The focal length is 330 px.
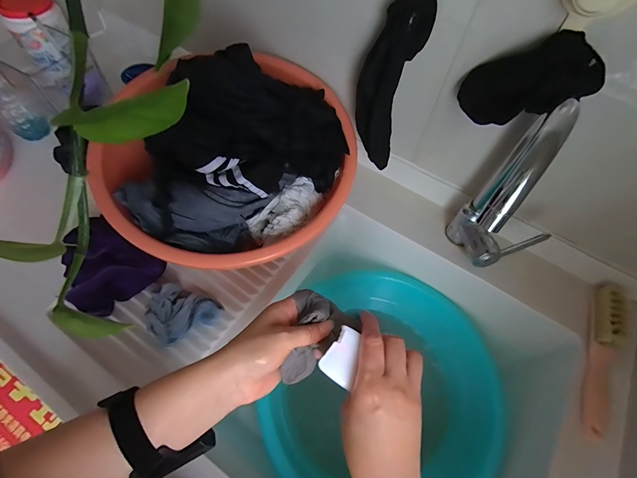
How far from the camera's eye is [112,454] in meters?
0.281

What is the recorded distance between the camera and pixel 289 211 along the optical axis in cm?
45.7

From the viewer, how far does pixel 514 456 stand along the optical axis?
1.532 ft

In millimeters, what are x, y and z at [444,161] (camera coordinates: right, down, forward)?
(203, -124, 528)

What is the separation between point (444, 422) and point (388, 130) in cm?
52.0

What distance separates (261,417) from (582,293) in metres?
0.536

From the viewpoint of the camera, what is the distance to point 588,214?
1.593 feet

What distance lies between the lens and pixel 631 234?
45.8cm

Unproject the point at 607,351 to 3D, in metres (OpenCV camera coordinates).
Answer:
(0.406, 0.159, 0.462)

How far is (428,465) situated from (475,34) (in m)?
0.656

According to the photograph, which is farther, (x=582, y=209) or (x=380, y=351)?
(x=582, y=209)

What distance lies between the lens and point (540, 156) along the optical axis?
26.9 centimetres

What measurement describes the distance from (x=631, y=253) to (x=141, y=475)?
2.115 ft

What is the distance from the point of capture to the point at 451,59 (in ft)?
1.358

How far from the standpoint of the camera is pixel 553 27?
335mm

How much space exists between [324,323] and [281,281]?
0.636 ft

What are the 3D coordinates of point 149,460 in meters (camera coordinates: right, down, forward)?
(-0.145, 0.190, 0.281)

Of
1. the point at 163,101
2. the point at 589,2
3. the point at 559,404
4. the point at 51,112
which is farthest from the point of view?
the point at 51,112

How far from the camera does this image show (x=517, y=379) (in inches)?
21.51

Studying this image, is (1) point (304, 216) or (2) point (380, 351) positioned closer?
(2) point (380, 351)

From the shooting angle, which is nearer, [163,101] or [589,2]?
[163,101]

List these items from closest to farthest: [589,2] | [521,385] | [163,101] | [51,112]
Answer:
[163,101], [589,2], [521,385], [51,112]

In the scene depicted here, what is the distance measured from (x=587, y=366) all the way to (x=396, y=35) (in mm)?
508
